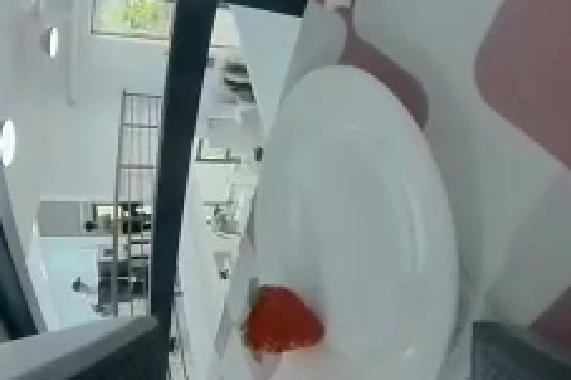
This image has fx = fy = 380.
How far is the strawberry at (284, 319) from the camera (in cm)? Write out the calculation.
True span ≈ 2.6 cm
Edges: (284, 288), (284, 351)
Span in pixels = 351 − 288 = 63 px
Depth = focal length × true span ÷ span in pixels = 380 × 2.6 ÷ 63 = 15.7 cm
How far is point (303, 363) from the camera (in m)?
0.210
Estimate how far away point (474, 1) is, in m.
0.112
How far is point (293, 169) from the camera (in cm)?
21.2
